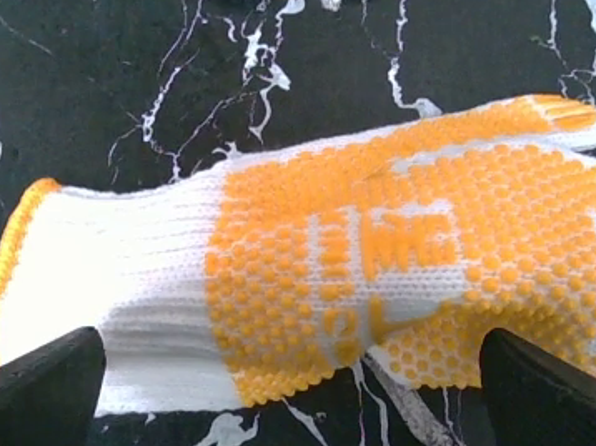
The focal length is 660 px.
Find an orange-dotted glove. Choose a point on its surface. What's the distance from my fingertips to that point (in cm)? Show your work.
Where the fingertips would meet: at (291, 344), depth ≈ 14.9 cm
Orange-dotted glove: at (435, 252), depth ≈ 14.0 cm
Forward = object depth - fingertip depth = 14.0 - 14.9 = -0.9 cm
Right of the fingertips ≈ 3.1 cm
Down from the fingertips ≈ -2.1 cm
Total distance = √(forward² + right² + down²) = √((-0.9)² + 3.1² + (-2.1)²) = 3.9 cm
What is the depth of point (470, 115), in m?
0.185
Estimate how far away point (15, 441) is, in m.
0.103
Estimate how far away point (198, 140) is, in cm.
19.7
